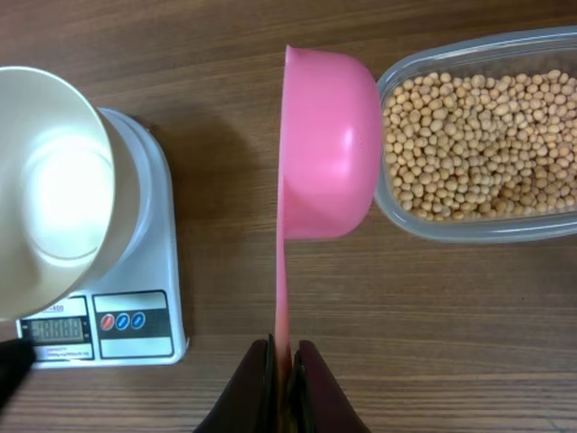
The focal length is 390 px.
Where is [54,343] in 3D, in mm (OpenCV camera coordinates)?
(-201, 109, 331)

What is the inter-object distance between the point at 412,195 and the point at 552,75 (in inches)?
4.88

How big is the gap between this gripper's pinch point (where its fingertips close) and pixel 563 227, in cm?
20.2

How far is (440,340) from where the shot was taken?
0.960 feet

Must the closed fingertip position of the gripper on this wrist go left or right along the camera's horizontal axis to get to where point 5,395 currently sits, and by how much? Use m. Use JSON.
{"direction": "left", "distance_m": 0.166}

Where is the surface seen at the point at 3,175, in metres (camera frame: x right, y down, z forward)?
(-0.234, -0.034, 0.314)

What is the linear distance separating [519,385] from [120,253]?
0.302 meters

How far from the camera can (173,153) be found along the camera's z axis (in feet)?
1.121

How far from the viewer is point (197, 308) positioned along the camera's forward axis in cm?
32.8

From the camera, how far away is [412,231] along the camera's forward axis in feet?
0.772

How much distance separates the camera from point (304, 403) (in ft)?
0.216

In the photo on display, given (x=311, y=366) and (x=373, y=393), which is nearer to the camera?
(x=311, y=366)

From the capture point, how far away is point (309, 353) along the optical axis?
8.4 cm

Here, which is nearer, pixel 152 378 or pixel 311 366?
pixel 311 366

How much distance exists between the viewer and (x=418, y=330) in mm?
296

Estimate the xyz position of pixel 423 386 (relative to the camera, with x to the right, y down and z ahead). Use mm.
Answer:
(102, 128, 292)

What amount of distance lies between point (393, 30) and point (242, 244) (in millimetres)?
214

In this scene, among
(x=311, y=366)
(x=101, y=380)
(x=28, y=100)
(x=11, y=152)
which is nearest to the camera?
(x=311, y=366)

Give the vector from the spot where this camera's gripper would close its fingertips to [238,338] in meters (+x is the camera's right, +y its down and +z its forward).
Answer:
(-0.040, 0.066, 0.225)

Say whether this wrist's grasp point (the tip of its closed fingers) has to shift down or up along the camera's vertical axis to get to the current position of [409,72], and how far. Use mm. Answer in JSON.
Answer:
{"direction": "up", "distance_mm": 124}

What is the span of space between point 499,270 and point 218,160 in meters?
0.238

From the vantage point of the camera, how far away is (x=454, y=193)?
0.799 ft

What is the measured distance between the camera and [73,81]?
366mm

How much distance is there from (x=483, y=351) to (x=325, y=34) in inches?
11.00

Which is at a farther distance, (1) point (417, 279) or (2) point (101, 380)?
(2) point (101, 380)

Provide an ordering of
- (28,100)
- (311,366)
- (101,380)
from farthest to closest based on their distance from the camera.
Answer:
(101,380), (28,100), (311,366)

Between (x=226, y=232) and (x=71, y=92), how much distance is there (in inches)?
5.97
